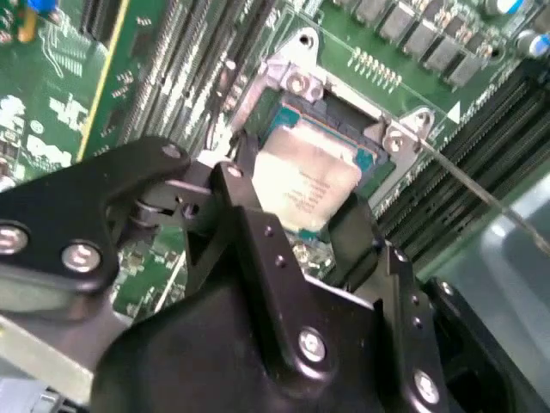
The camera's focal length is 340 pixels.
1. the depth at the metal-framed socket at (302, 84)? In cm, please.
13.0
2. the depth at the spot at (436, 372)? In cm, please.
7.7
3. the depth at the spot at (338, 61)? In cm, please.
12.7
